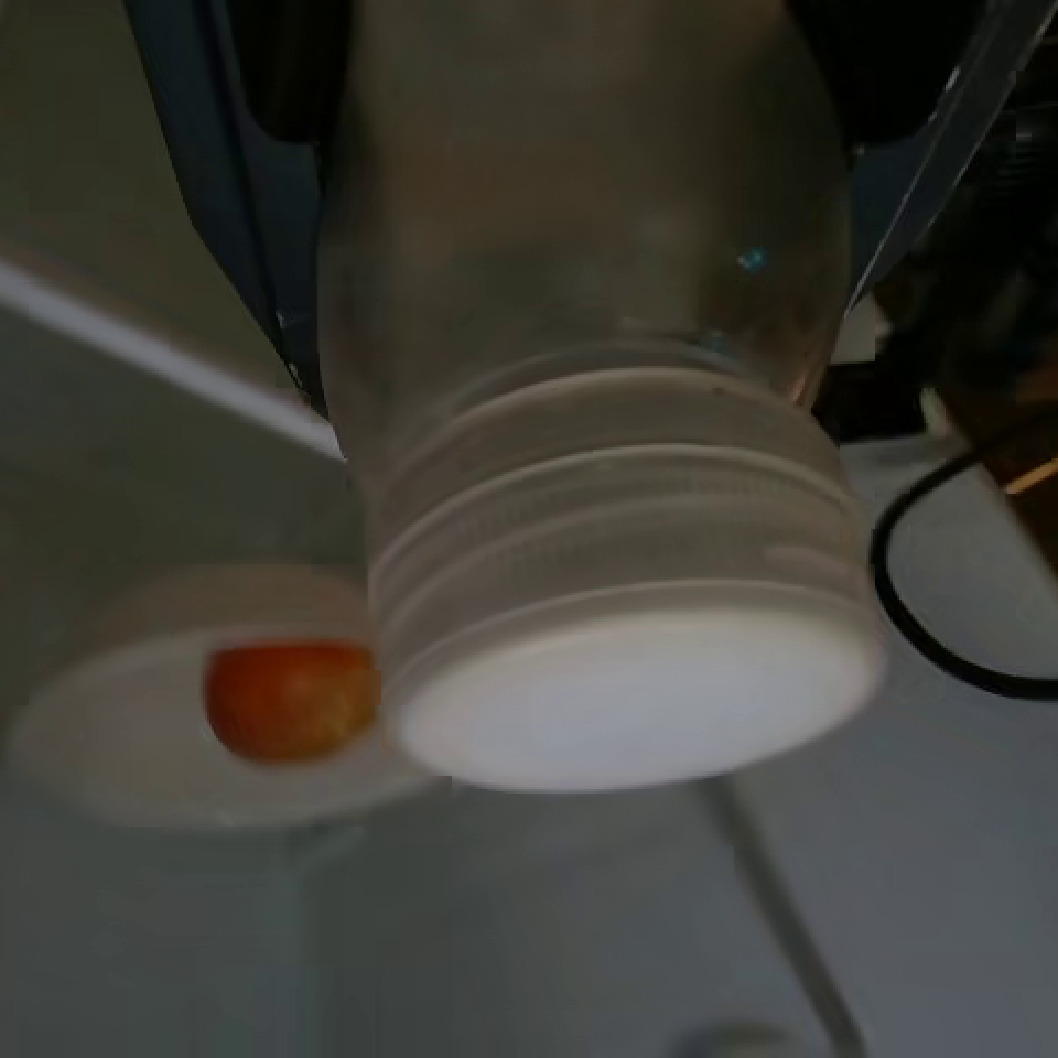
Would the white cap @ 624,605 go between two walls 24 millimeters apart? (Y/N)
N

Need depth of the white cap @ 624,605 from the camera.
approximately 58 millimeters

